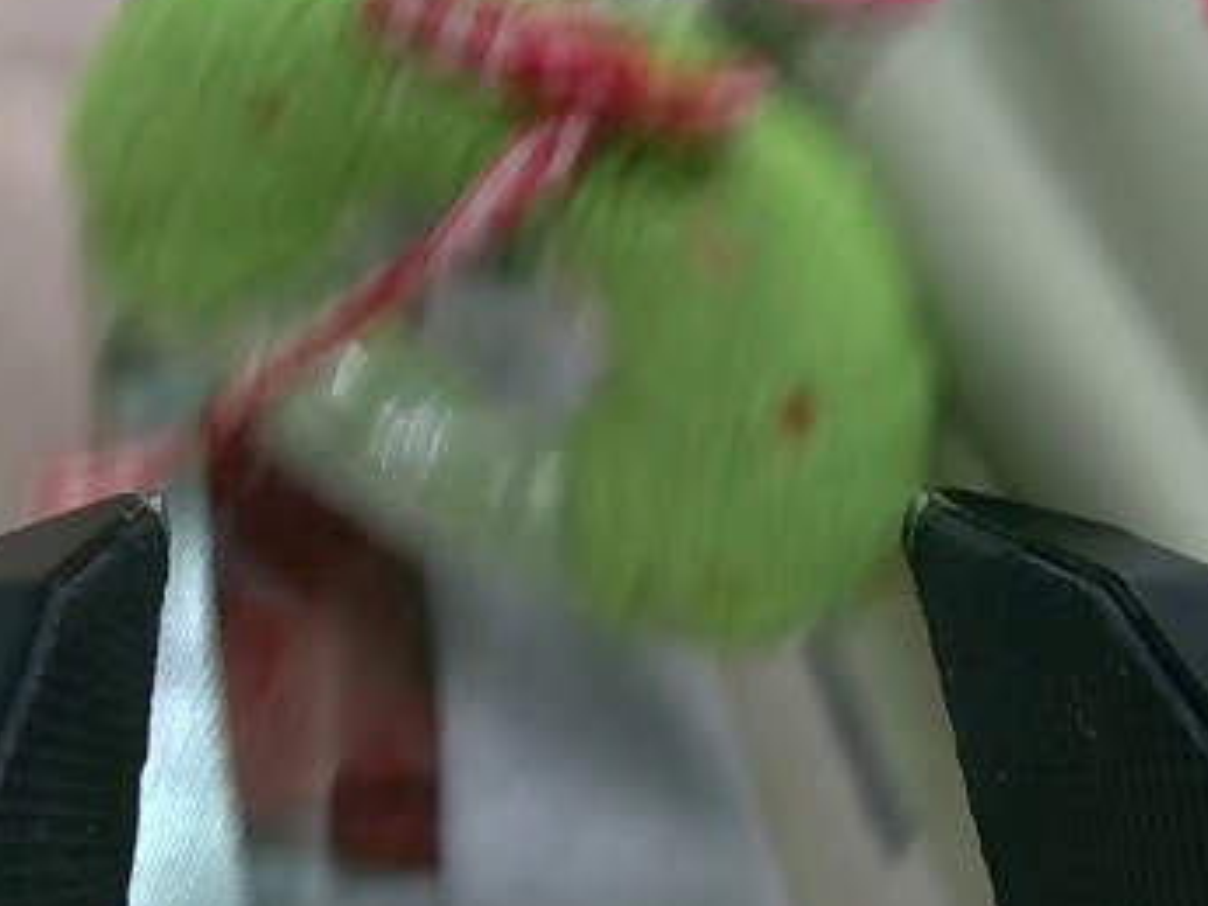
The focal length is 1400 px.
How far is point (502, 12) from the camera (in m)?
0.100
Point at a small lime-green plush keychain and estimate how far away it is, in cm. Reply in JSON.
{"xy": [327, 82], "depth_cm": 10.6}
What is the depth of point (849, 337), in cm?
10.0
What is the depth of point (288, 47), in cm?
10.6
